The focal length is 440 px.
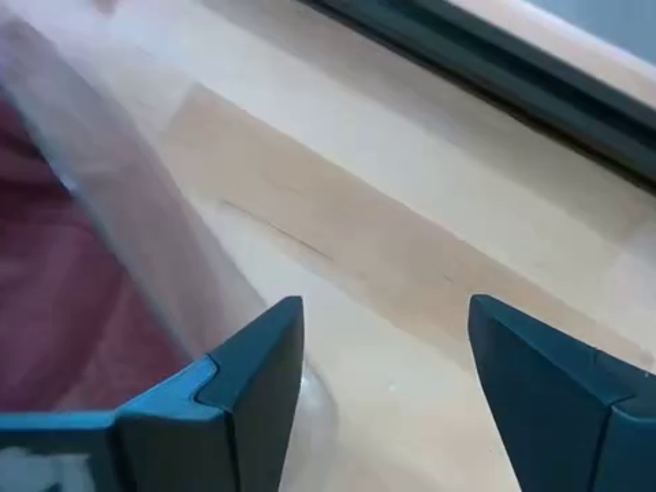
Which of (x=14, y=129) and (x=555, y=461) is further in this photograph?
(x=14, y=129)

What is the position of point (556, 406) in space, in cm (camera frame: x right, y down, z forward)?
(3.6, 2.5, 6.8)

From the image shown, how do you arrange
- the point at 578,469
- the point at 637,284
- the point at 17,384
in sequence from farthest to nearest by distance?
the point at 17,384, the point at 637,284, the point at 578,469

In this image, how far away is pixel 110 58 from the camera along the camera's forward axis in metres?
0.207

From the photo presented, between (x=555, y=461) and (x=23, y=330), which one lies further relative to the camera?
(x=23, y=330)

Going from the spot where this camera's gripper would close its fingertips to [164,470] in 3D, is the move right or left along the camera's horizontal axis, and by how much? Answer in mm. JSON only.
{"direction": "left", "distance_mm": 33}

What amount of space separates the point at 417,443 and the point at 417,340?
41mm

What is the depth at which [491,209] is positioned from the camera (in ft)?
0.563

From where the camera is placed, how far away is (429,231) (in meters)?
0.177

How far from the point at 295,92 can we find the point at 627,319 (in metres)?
0.159

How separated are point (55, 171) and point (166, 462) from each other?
0.673 ft

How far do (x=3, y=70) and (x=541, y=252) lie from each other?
25.4 centimetres

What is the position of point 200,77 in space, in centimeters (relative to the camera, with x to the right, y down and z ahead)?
(-5.5, -7.4, 19.8)

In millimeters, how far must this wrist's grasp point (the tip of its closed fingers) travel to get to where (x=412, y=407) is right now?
84

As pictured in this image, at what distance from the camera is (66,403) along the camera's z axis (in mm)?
192

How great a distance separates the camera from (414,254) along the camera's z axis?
0.583 ft

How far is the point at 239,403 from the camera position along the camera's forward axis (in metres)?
0.064

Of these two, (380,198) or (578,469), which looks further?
(380,198)

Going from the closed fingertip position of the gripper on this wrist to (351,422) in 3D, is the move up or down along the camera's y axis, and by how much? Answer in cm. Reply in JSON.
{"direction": "down", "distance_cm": 5.4}

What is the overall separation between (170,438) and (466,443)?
15.6 centimetres

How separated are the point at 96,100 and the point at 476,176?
172 mm

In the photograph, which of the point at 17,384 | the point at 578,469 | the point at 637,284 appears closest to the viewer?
the point at 578,469

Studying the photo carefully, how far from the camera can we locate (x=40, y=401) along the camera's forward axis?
0.192 metres

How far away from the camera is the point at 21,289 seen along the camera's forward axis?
0.200m

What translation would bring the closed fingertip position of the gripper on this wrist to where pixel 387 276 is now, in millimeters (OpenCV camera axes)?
(7, -6, 72)

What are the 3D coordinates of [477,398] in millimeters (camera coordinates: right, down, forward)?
(59, 60, 171)

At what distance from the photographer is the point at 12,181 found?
0.205m
